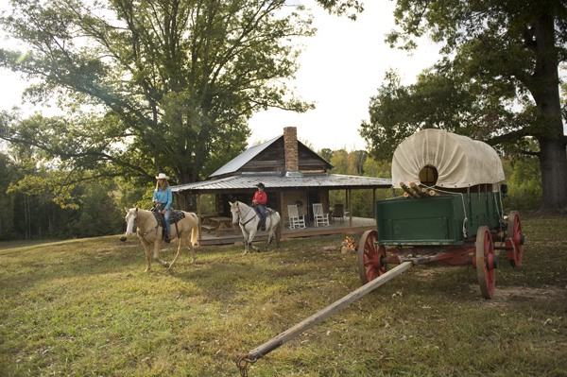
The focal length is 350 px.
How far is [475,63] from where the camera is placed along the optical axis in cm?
1652

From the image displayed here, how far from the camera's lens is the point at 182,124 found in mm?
22156

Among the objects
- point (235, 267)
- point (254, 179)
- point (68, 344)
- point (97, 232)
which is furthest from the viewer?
point (97, 232)

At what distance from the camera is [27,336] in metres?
5.07

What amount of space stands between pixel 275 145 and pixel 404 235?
15.3 meters

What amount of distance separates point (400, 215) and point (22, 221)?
170ft

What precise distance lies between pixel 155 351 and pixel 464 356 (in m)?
3.55

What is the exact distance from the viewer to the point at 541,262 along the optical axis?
779 centimetres

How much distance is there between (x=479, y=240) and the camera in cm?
543

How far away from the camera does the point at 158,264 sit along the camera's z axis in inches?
427

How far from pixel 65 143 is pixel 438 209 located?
71.6 ft

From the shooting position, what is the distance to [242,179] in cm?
1678

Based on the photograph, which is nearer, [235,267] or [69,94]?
[235,267]

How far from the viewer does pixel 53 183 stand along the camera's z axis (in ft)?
73.1

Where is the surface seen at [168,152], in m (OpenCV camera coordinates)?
(-7.60, -2.38, 23.22)

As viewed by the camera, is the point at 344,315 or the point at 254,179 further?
the point at 254,179

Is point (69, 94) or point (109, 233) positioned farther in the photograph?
point (109, 233)

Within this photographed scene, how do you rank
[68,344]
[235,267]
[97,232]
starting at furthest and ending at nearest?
[97,232], [235,267], [68,344]

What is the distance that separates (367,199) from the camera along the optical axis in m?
29.8

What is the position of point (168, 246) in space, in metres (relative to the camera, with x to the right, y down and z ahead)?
(-5.33, 2.68, 16.28)

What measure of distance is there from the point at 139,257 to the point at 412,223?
35.0 ft

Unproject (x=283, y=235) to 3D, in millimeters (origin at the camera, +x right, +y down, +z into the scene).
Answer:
(-21, 2143, 15898)

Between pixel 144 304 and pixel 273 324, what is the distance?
2.69 metres
